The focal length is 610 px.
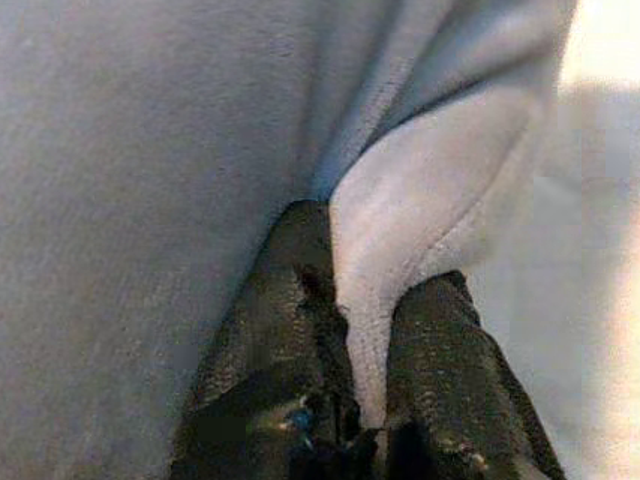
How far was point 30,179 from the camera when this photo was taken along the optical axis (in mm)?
62

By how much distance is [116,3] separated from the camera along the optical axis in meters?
0.066

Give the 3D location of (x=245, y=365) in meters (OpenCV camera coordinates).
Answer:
(-0.008, 0.013, 0.066)

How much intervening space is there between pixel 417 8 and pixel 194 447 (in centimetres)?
6.8

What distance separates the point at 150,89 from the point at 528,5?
69 millimetres

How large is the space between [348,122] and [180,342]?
0.134ft

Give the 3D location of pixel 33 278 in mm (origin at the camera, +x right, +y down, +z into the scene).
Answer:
(-30, 4, 62)

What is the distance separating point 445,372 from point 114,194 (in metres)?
0.041

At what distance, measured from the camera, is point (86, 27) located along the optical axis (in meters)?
0.065

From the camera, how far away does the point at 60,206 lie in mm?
64

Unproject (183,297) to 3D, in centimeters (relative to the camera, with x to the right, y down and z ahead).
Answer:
(-1.7, 0.7, 7.4)

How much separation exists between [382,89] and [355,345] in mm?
41

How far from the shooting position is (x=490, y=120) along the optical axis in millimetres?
97

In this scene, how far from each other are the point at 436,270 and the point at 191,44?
0.136 ft

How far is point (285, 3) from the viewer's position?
0.252 ft

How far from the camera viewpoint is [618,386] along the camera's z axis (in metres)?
0.251

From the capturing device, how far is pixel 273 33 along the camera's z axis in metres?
0.077

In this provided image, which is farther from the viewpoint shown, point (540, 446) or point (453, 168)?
point (453, 168)

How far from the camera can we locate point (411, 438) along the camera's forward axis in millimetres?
65

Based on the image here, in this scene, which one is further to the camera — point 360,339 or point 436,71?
point 436,71

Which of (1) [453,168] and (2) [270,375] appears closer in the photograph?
(2) [270,375]
